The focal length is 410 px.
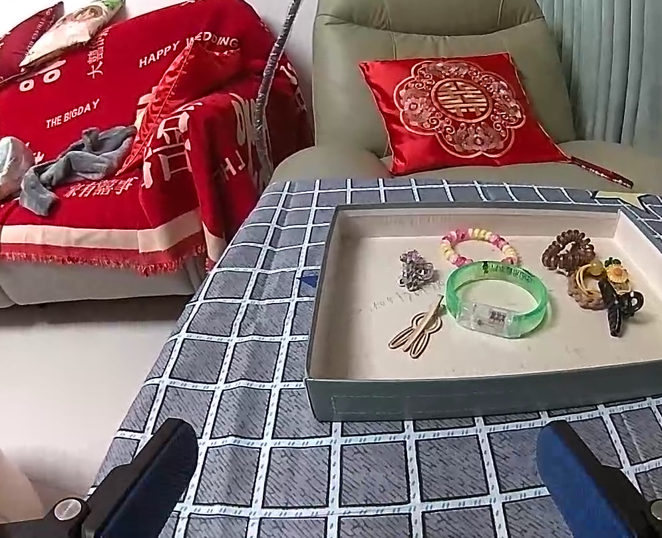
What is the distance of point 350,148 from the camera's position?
0.88m

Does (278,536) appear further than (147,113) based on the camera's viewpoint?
No

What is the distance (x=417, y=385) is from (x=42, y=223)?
116.7 centimetres

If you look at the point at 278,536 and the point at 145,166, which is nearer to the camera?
the point at 278,536

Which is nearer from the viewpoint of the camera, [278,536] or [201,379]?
[278,536]

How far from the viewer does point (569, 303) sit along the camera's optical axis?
0.889 ft

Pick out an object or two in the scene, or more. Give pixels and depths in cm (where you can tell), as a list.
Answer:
- red cover (96, 115): 135.4 cm
- pastel bead bracelet (479, 244)
- green armchair (428, 14): 100.7 cm
- green bangle (496, 299)
- shallow grey tray (522, 391): 19.0 cm
- red cushion (458, 112): 85.3 cm

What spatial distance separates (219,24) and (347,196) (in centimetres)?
121.7

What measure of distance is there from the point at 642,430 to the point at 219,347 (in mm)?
281

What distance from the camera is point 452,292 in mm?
277

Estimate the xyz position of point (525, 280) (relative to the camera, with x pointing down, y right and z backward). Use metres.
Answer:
(0.007, 0.148, -0.287)

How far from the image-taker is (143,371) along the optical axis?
1.03 m

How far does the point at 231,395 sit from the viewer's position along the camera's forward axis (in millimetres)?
241

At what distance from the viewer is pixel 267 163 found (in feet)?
2.64

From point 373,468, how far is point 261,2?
1.73 m

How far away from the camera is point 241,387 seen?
246 mm

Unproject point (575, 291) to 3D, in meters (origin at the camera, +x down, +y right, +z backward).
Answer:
(0.014, 0.184, -0.270)

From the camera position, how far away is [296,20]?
1.39 m
